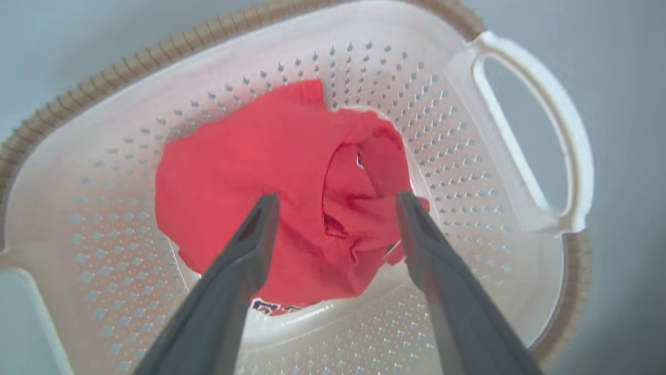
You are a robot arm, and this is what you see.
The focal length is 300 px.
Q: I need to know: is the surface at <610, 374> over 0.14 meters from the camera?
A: yes
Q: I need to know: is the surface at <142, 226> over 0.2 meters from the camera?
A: yes
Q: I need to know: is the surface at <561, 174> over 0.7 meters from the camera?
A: no
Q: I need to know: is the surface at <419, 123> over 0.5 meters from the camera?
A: no
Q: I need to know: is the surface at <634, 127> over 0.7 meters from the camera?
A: no
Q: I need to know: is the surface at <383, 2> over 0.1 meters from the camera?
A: yes
